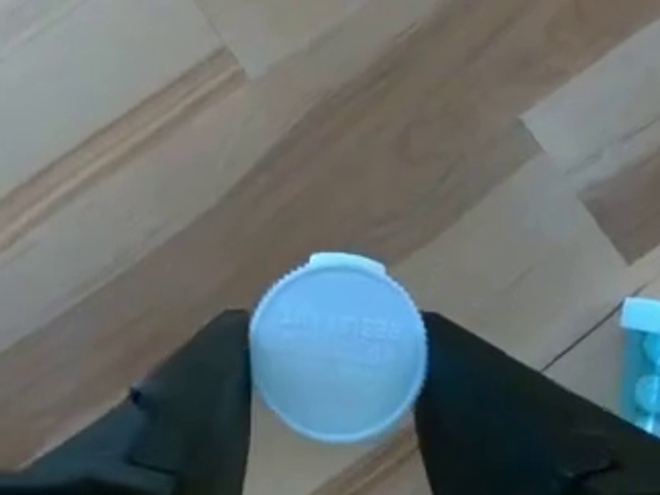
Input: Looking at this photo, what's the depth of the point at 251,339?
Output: 9.5 centimetres.
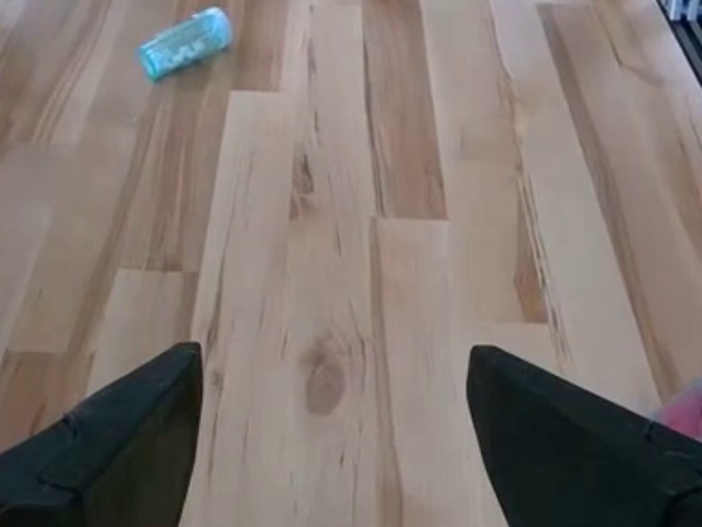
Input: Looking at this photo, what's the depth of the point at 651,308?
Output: 31.7 centimetres.
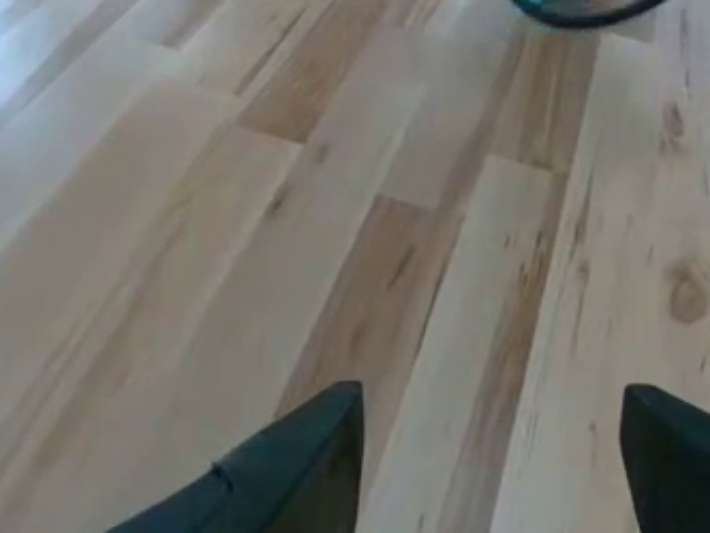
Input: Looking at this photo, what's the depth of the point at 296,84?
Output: 38.6 centimetres.
